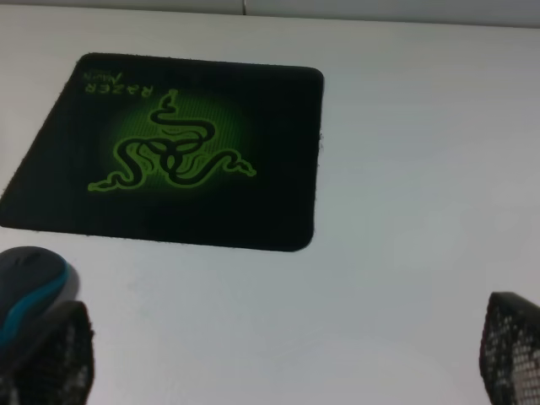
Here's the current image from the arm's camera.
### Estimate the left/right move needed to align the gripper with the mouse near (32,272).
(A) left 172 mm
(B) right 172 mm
A

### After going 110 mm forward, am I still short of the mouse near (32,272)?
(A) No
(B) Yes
B

